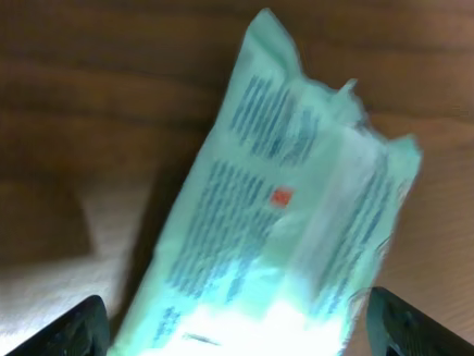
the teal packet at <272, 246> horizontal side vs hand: right
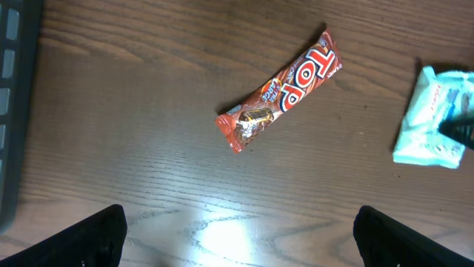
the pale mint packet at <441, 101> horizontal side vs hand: right
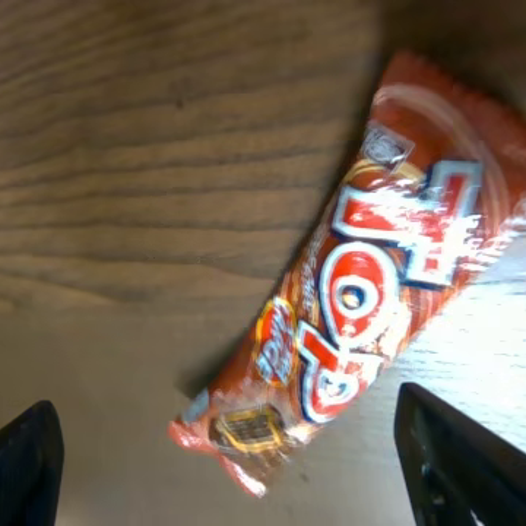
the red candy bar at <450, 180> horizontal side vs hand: right
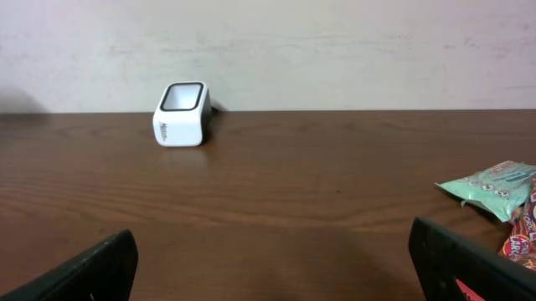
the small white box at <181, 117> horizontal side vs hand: left
